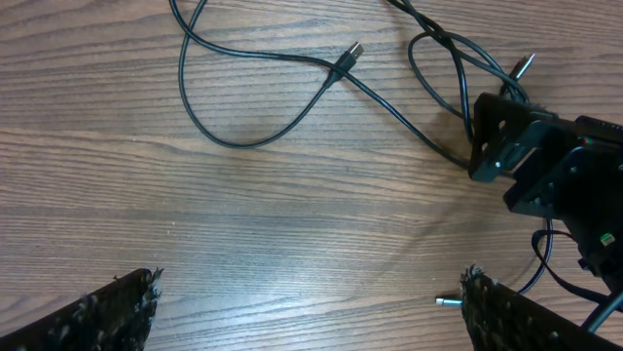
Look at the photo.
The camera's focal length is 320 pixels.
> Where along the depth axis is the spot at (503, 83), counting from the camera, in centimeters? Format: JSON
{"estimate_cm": 32.5}
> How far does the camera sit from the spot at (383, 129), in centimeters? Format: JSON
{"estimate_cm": 32.0}
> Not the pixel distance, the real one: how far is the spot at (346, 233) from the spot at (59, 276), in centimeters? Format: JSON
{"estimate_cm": 29.1}
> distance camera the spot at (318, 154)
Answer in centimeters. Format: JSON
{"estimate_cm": 31.8}
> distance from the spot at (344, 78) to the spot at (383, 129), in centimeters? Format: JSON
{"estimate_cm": 6.4}
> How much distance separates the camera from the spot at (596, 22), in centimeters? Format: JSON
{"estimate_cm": 32.4}
